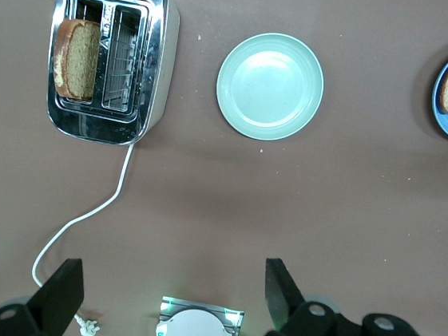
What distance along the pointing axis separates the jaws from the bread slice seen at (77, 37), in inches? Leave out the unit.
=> 9.6
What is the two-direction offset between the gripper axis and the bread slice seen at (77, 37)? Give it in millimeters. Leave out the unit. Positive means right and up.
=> -140, 183
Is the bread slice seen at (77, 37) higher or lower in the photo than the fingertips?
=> higher
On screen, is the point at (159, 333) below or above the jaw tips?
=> below
